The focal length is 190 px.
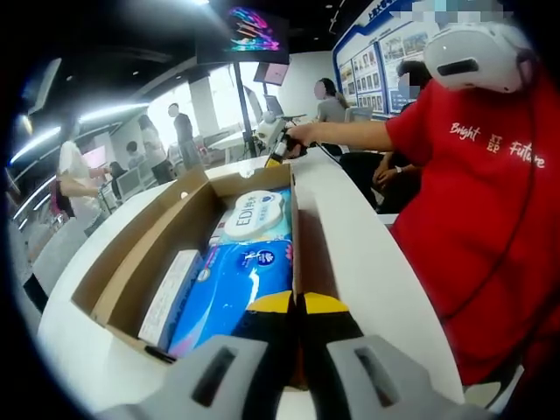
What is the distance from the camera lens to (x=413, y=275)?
0.568 feet

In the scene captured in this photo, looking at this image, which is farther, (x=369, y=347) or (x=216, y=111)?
(x=216, y=111)

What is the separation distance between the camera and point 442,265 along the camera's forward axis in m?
0.14

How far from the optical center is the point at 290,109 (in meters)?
3.82

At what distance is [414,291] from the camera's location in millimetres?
155

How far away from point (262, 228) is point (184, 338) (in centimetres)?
14.2

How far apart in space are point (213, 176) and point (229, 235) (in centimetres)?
54.9

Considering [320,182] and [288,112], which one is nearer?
[320,182]

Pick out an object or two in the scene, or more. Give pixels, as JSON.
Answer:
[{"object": "open shoe box", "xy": [122, 262]}]

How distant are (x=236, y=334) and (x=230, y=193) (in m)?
0.28

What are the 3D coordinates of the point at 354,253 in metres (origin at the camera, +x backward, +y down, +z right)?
(-0.225, 0.052, 0.081)

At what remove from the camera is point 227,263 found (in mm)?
163

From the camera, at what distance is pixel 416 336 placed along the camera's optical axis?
0.370 feet

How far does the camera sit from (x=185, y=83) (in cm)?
316.6

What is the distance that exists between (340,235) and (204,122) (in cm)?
491.7

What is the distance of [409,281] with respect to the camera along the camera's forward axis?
0.552 ft

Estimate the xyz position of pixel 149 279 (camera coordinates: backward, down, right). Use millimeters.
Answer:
(-139, 69, -148)

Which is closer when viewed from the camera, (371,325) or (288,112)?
(371,325)
